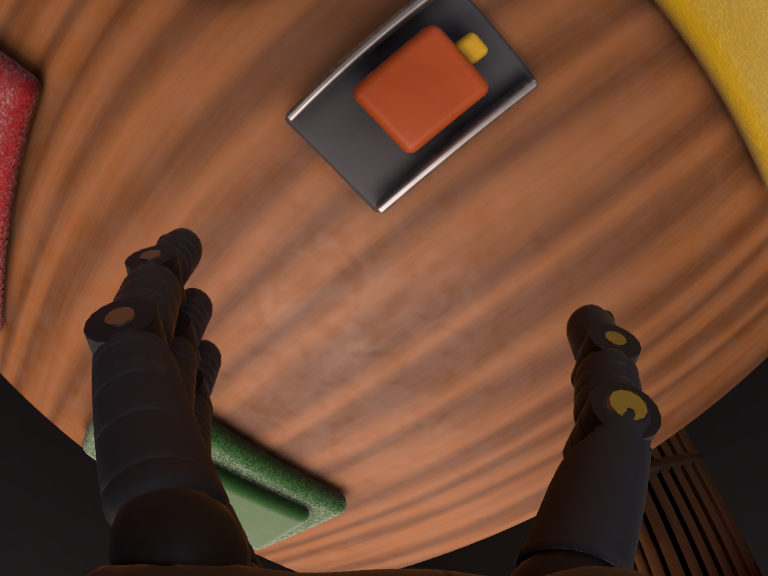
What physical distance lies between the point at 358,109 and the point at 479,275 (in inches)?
5.77

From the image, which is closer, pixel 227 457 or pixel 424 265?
pixel 424 265

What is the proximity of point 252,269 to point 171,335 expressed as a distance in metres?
0.21

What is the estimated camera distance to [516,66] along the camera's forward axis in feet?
0.69

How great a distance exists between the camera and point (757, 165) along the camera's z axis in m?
0.22

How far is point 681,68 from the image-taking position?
20.3cm

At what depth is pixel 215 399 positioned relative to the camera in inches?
13.89

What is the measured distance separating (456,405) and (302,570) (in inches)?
19.31

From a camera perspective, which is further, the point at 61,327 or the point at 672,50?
the point at 61,327

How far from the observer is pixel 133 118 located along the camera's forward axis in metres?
0.23

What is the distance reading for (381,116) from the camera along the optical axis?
197 millimetres

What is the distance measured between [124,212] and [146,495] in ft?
0.98

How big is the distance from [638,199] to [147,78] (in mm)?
374

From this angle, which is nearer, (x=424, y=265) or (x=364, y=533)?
(x=424, y=265)

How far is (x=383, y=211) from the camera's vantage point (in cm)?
24.2

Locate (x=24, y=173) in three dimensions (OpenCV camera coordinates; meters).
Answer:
(-0.326, -0.104, 0.240)

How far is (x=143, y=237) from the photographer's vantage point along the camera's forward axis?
10.74 inches

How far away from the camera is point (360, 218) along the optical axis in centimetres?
26.7

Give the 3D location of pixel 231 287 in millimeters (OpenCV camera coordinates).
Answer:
(-120, 0, 294)

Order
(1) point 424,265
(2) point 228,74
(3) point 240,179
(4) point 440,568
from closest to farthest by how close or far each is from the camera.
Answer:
1. (2) point 228,74
2. (3) point 240,179
3. (1) point 424,265
4. (4) point 440,568

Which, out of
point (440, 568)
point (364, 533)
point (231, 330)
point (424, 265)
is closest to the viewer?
point (424, 265)

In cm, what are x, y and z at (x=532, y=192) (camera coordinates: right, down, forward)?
(10.4, -6.7, 25.6)

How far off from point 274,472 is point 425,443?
16.1 centimetres
